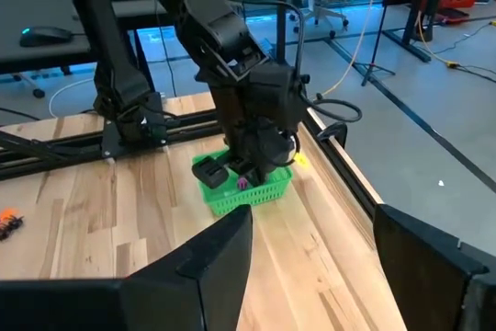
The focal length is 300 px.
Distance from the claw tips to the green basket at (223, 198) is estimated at thirty-nine centimetres.
